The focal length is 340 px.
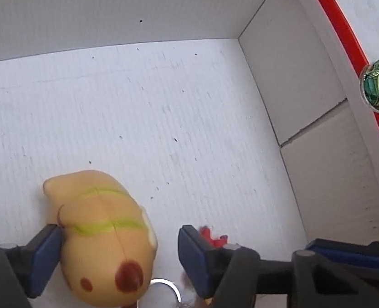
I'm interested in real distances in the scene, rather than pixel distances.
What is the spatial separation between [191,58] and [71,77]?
3.66 inches

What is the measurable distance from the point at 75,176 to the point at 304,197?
160 millimetres

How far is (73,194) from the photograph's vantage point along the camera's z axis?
6.18 inches

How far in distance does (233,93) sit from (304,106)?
58mm

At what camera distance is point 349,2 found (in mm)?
384

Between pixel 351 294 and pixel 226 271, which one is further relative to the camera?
pixel 226 271

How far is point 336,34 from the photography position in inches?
7.08

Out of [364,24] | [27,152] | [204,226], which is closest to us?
[27,152]

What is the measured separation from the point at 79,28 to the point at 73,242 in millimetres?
141

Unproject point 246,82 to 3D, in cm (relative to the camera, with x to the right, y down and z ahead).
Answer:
(4.7, -5.7, 26.6)

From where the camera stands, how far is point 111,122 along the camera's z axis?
0.713 ft

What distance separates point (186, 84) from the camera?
246 millimetres

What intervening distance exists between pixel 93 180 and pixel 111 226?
0.108 feet

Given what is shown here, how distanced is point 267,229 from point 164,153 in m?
0.089

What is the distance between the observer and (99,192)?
15.1 centimetres

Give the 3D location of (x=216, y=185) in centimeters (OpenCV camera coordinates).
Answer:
(1.8, 2.1, 22.8)

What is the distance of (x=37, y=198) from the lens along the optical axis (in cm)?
18.6

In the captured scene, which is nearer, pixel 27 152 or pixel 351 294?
pixel 351 294

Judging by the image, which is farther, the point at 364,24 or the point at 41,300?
the point at 364,24

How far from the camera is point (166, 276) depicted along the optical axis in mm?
198

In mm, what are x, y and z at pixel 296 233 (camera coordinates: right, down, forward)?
(80, 57, 238)

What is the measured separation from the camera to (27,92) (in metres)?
0.203

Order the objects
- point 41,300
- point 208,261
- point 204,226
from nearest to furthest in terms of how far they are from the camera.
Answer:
point 208,261
point 41,300
point 204,226
